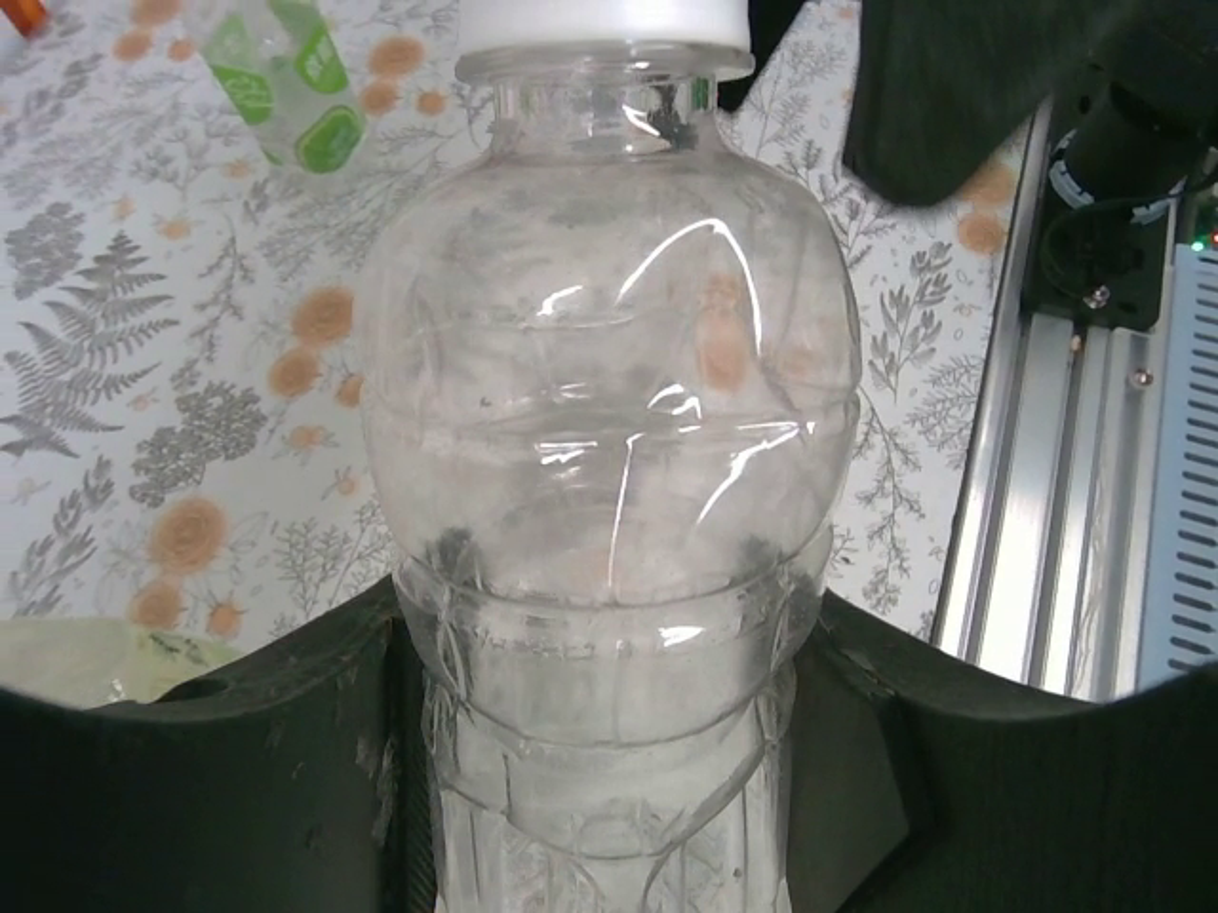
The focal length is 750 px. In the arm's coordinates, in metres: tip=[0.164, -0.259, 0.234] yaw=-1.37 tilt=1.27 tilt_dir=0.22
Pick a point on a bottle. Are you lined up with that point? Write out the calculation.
Bottle: pixel (273, 58)
Where the gripper would land if lowered straight down: (608, 551)
Offset right in the picture ≈ -0.190 m
Offset up in the picture ≈ 0.307 m
Picture right, in the arm's axes = (cos(yaw), sin(yaw)) = (cos(-1.37), sin(-1.37)) = (0.199, -0.980)
Picture up, in the arm's axes = (-sin(yaw), cos(yaw)) = (0.980, 0.199)
Move = offset right × picture right + offset up × picture up = -0.190 × (0.199, -0.980) + 0.307 × (0.980, 0.199) = (0.263, 0.247) m
Target = tip + move = (0.164, -0.259) + (0.263, 0.247) = (0.427, -0.012) m
Length of the move = √(0.263² + 0.247²) = 0.361 m
Lined up (within 0.02 m)? 0.361 ≥ 0.02, so no
